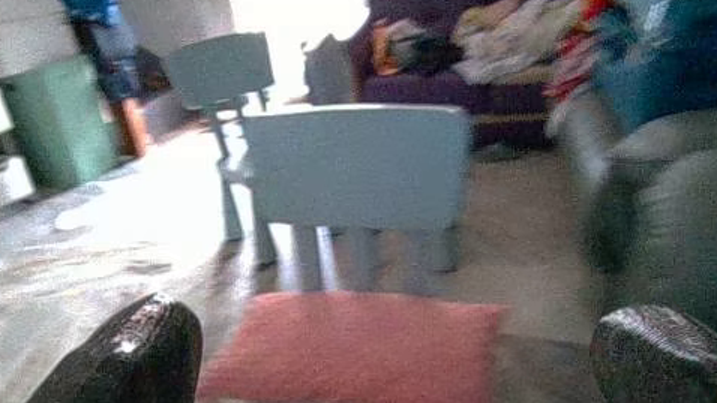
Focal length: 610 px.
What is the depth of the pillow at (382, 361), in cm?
87.6
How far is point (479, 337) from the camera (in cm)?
83.9
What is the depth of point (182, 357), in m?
0.094
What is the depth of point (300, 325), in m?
0.894
